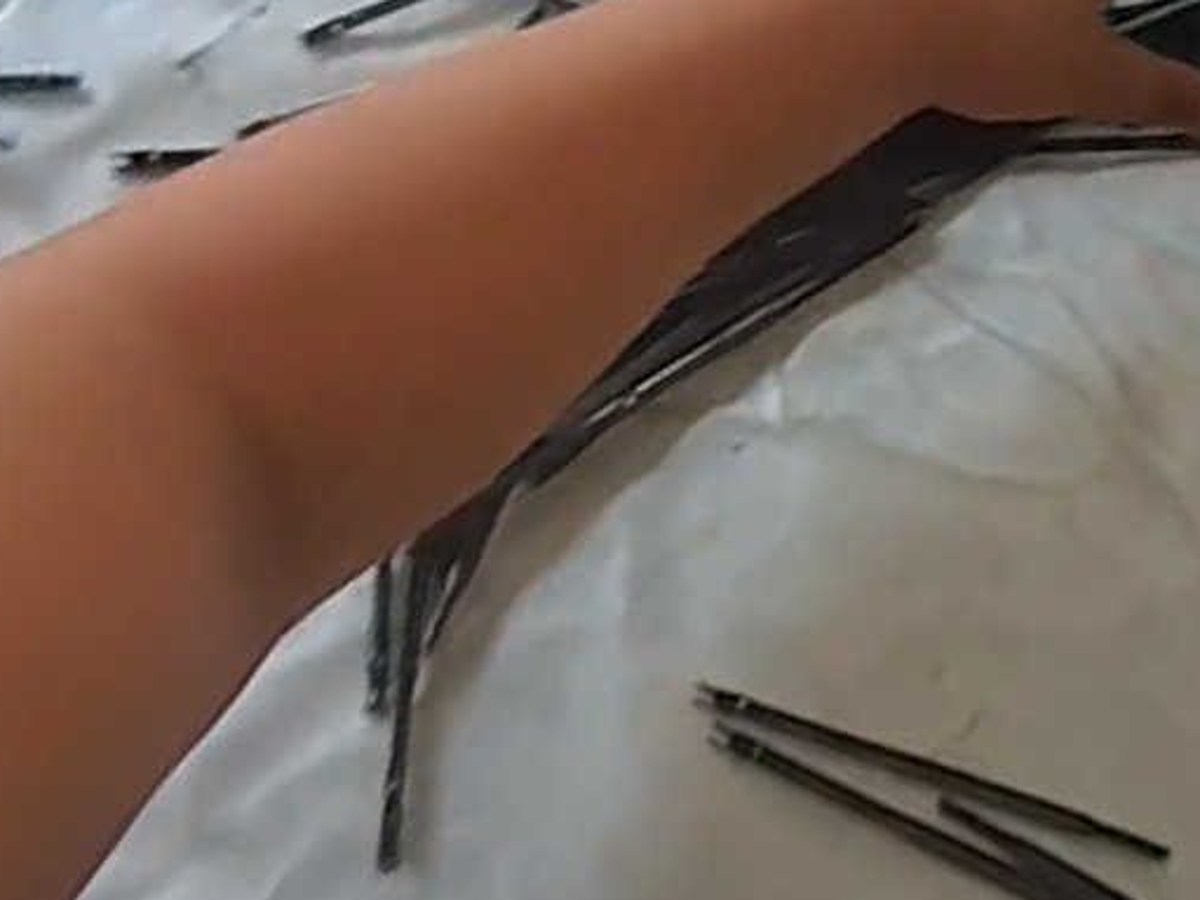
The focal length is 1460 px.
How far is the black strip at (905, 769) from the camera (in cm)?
40.8
